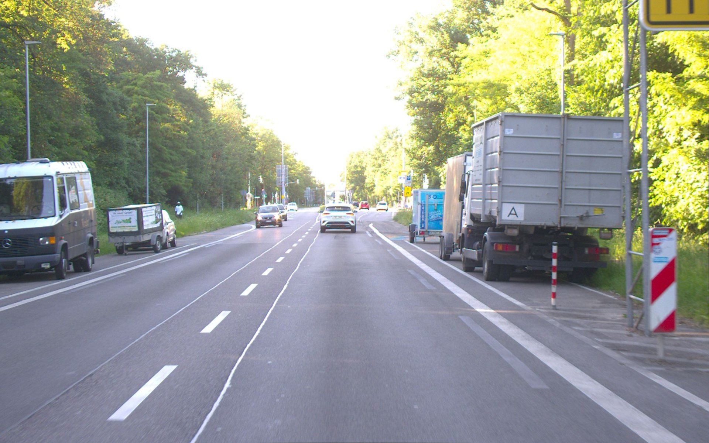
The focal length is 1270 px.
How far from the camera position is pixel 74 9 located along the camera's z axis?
56.0 meters

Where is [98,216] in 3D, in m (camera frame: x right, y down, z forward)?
(-6.19, 0.00, 30.87)

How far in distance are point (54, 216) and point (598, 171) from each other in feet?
39.3

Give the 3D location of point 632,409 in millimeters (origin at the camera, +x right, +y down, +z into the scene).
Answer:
(2102, 1433, 9497)

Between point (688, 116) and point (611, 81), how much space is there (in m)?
5.14

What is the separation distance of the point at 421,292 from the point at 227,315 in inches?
196

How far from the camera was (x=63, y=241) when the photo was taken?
27248 millimetres

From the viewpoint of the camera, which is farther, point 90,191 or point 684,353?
point 90,191

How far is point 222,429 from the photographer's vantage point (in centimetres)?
844

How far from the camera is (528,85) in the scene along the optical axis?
66327 mm

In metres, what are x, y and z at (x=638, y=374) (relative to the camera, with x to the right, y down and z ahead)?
(2.60, 1.42, 11.47)

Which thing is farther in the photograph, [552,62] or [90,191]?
[552,62]

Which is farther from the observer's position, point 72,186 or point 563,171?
point 72,186

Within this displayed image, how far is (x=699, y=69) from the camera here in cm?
3446

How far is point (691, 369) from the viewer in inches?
469

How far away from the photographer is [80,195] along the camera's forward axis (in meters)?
29.0

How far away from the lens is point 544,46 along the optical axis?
75.7 m

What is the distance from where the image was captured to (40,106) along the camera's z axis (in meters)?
52.4

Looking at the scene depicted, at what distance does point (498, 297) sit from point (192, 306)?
5.09 meters

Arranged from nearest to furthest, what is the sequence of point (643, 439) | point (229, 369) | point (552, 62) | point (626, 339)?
point (643, 439) < point (229, 369) < point (626, 339) < point (552, 62)

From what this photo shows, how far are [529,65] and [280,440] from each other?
60.8 m

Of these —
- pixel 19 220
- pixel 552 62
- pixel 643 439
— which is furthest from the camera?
pixel 552 62

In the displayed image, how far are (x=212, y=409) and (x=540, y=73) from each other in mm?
59832
